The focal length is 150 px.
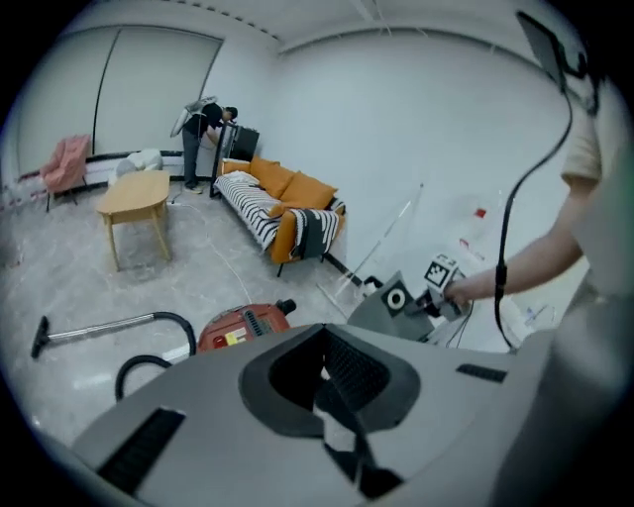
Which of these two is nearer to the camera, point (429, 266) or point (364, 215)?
point (429, 266)

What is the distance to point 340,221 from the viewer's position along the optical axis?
131.8cm

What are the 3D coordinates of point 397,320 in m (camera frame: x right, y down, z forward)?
(0.236, 0.204, 0.399)

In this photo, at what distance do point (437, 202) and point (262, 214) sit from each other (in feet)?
4.413

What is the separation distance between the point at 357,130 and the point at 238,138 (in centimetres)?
170.4

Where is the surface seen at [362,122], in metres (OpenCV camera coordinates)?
(0.404, -1.232, 1.119)

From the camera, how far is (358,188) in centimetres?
130.7

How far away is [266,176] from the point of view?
1.627m

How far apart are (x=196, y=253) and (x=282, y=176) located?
113.8 cm

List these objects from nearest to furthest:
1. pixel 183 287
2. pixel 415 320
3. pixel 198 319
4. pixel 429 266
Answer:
pixel 429 266 → pixel 415 320 → pixel 198 319 → pixel 183 287

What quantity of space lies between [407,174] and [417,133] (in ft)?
1.208

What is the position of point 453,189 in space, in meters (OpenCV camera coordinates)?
(0.979, -0.463, 0.830)

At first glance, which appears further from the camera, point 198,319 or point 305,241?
point 305,241

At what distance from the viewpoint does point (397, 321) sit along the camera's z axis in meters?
0.398

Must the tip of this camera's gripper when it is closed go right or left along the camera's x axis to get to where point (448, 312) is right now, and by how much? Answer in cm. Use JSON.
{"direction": "right", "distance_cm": 31.3}

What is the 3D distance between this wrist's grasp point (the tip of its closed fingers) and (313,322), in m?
0.974

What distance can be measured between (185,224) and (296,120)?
71.93 inches

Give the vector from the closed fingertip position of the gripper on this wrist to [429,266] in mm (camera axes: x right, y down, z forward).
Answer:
(268, -18, 216)

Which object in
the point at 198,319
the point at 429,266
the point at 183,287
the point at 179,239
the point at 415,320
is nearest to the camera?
the point at 429,266

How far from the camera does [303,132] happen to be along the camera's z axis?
5.083ft

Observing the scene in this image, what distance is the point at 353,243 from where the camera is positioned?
4.753 feet

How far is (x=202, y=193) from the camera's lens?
1.818 meters

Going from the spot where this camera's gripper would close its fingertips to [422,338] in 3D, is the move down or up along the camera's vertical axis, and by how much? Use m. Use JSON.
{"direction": "down", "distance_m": 0.188}

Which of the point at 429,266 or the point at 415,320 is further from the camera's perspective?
the point at 415,320

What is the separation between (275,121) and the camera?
1814 millimetres

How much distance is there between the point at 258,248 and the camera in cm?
137.8

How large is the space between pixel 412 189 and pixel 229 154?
240.5cm
